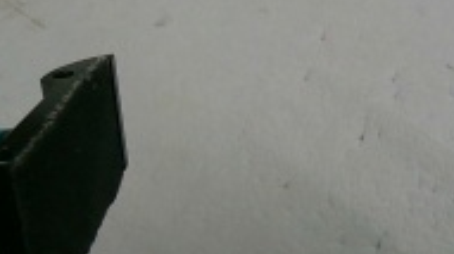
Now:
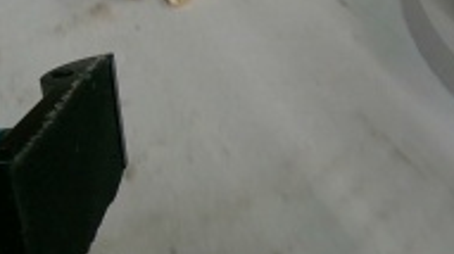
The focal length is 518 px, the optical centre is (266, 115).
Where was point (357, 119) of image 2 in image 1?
out of view
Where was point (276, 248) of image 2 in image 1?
out of view
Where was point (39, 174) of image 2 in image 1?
on the gripper
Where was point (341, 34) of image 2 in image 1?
out of view
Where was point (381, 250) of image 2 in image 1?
out of view
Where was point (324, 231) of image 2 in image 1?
out of view
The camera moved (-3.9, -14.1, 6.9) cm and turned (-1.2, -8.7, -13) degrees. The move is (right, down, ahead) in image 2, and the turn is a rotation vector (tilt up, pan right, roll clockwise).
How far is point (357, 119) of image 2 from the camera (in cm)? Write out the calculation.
Same point in image 1: out of view, so can't triangulate
Estimated depth ≈ 18.0 cm
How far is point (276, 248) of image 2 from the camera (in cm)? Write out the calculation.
Same point in image 1: out of view, so can't triangulate
Estimated depth ≈ 15.2 cm
